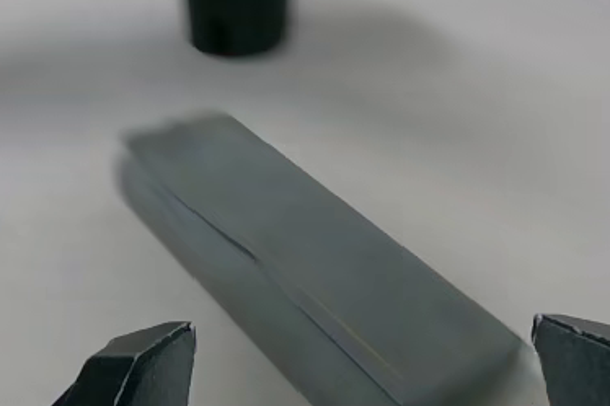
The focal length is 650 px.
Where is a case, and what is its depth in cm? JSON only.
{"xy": [315, 282], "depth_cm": 18.0}
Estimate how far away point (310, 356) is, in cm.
17.4
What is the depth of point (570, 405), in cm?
9.2
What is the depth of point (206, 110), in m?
0.301
